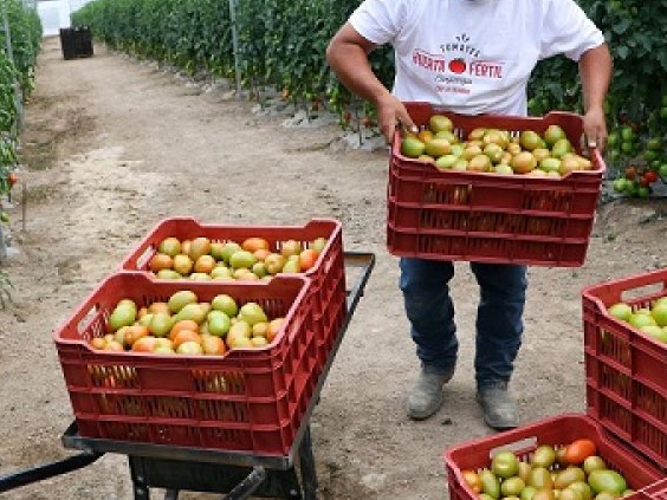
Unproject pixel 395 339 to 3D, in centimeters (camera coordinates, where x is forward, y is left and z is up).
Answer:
(459, -31, -45)

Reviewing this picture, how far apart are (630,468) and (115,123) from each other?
11635 millimetres

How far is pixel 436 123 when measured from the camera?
3.17 m

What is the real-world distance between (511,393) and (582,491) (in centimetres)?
154

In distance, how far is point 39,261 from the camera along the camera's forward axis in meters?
6.31

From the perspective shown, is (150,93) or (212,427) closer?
(212,427)

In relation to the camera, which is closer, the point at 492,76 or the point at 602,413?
the point at 602,413

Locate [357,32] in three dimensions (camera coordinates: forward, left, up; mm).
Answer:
(3231, -86, 768)

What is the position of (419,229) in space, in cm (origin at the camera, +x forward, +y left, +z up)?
(301, -28, 7)

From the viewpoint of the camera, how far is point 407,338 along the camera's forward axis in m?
4.60

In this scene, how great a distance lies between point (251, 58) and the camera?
1273 centimetres

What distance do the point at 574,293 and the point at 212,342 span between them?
2901 mm

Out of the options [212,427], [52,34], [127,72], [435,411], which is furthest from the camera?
[52,34]

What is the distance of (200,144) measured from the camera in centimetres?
1055

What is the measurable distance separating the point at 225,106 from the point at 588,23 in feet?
35.3

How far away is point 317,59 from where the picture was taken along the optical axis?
9.89 metres

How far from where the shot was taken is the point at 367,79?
10.4ft

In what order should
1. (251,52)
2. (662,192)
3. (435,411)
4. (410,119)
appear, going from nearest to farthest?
(410,119) → (435,411) → (662,192) → (251,52)

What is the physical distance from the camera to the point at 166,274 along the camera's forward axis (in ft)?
10.3

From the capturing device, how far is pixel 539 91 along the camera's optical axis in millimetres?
6260

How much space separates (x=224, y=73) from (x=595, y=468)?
13290 millimetres

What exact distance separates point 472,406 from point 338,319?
930 mm

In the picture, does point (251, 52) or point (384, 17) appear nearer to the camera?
point (384, 17)
